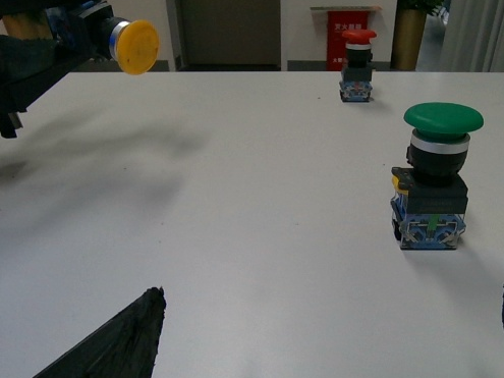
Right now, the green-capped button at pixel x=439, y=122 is 13.2 cm from the gripper tips.
